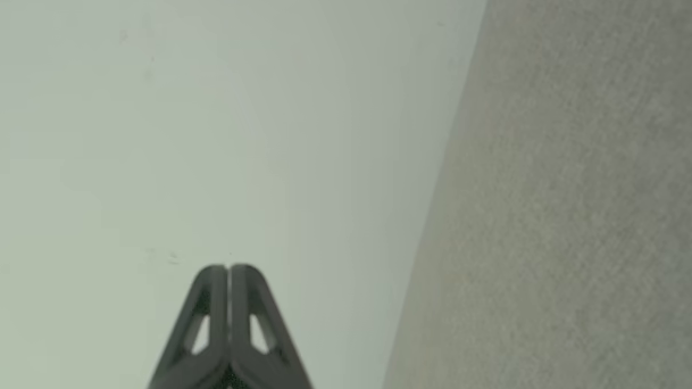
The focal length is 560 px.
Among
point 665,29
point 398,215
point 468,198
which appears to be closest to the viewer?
point 665,29

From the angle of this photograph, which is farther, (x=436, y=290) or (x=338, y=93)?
(x=338, y=93)

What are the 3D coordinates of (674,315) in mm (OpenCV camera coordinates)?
(104, 39, 198)

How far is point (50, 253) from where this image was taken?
632 mm

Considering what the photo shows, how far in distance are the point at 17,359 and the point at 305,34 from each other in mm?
580

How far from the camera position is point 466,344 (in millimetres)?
358

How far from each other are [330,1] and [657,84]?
41.0cm

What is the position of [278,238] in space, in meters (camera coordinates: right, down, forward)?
(-0.082, 0.053, 0.693)

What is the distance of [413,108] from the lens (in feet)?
2.118

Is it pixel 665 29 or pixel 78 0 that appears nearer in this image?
pixel 665 29

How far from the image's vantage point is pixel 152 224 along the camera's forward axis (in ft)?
2.129

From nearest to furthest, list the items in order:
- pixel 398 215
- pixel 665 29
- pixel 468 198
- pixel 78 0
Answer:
pixel 665 29, pixel 468 198, pixel 78 0, pixel 398 215

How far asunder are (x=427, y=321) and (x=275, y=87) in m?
0.307

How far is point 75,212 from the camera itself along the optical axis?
0.616 metres

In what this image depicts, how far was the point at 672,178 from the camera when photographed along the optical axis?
20.5cm

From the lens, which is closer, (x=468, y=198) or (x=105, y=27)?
(x=468, y=198)

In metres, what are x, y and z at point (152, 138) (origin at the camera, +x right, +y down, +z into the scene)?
(-0.214, -0.066, 0.603)

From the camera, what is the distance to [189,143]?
0.617 metres

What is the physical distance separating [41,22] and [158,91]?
134mm

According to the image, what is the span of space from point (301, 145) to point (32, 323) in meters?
0.432

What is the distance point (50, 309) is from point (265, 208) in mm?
319

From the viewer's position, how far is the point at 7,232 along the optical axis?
60.7 cm

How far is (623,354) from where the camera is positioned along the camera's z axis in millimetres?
219
